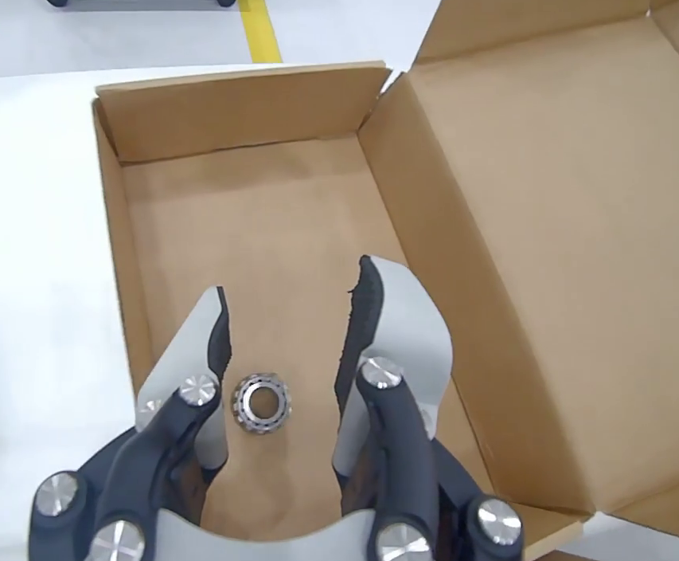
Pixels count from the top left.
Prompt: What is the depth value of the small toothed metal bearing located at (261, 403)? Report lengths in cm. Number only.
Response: 23.1

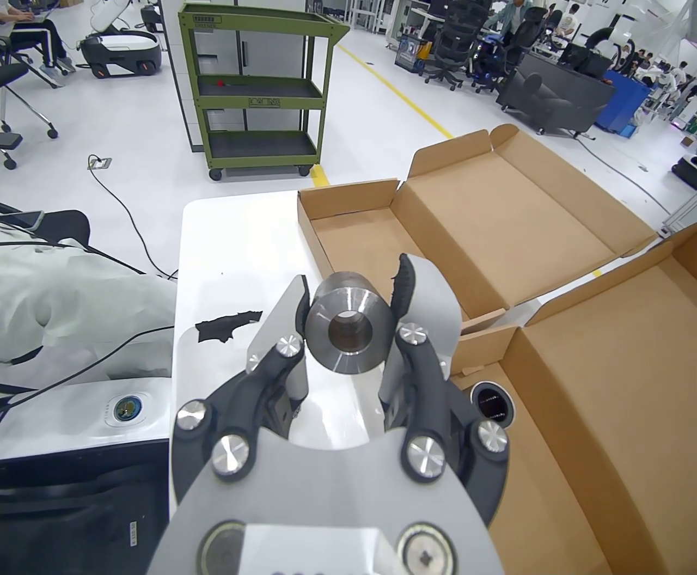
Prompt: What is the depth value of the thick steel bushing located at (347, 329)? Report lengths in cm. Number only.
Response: 11.0

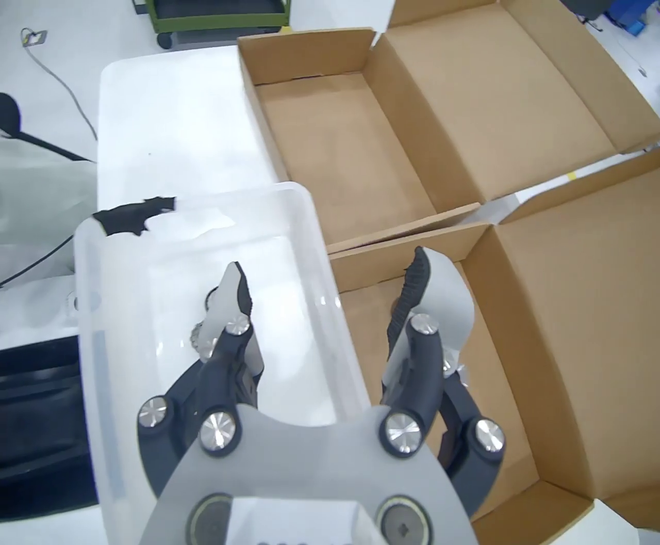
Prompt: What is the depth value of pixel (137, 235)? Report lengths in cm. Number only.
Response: 21.8

